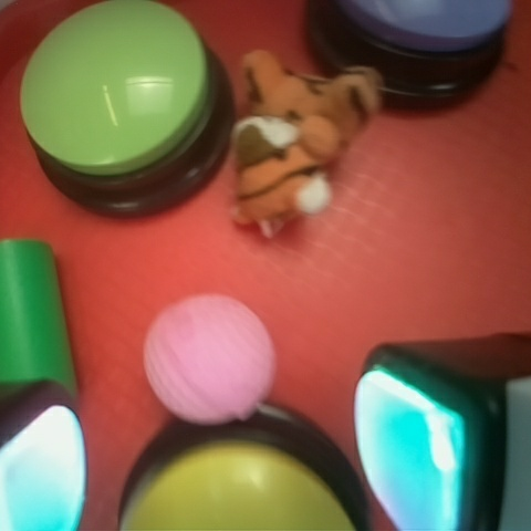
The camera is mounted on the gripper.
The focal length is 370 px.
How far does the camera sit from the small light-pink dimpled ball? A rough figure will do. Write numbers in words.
One hundred seven millimetres.

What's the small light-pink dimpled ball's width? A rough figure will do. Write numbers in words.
Forty-one millimetres.

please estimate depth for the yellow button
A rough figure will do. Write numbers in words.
One hundred millimetres.

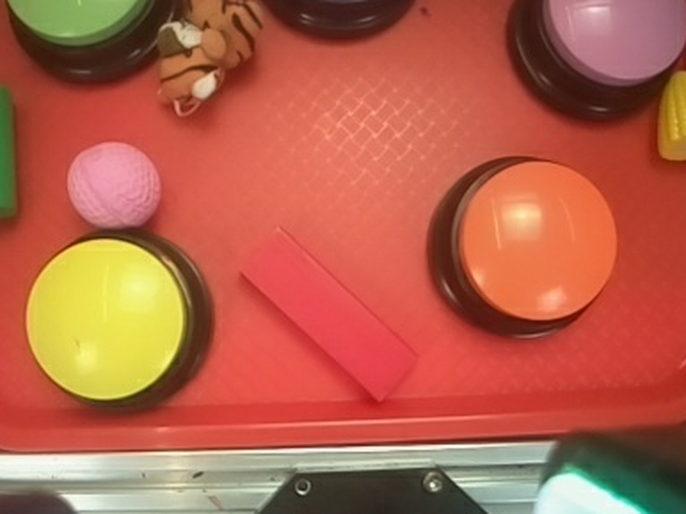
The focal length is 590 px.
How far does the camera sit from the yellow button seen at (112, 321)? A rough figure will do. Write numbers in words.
Two hundred fifty-five millimetres.

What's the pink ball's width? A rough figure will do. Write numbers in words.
Forty-one millimetres.

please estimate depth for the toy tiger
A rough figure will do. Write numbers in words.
Two hundred sixty-two millimetres.

